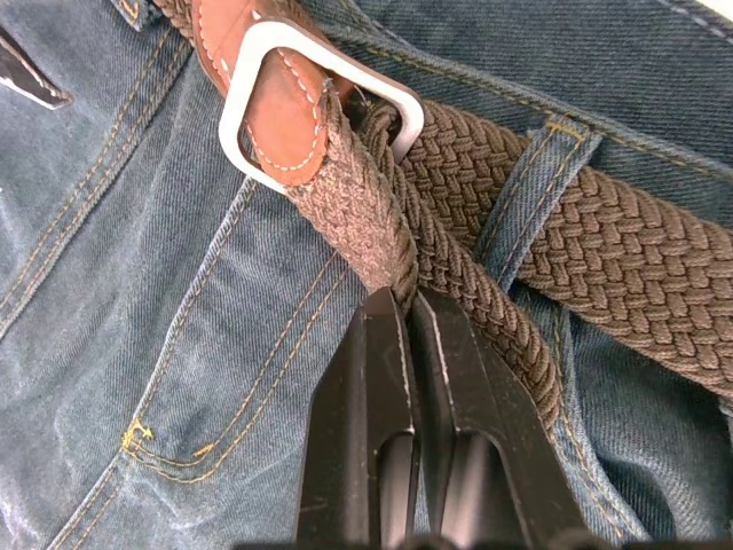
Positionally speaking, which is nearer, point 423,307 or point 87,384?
point 423,307

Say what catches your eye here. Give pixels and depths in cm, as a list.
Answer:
- silver buckle [345, 69]: 8.9 cm

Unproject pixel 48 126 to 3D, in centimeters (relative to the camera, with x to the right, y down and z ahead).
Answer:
(-12.0, -5.5, 16.7)

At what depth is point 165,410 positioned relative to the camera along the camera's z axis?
164 mm

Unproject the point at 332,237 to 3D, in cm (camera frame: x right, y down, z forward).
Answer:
(-0.8, -0.9, 10.7)

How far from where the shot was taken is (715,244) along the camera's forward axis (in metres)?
0.088

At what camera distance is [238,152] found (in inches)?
4.40

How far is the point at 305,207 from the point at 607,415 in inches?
3.44

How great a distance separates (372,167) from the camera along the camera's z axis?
8.8cm

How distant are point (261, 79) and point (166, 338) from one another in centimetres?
10.2

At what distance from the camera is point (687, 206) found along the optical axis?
0.097m

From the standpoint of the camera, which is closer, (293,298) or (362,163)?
(362,163)

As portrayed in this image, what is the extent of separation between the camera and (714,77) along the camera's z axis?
96mm

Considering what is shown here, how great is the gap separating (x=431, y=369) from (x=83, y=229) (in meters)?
0.159

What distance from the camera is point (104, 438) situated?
17.8cm

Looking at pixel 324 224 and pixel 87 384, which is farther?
pixel 87 384

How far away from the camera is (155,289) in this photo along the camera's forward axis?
157 mm

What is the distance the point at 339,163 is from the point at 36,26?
14.4cm
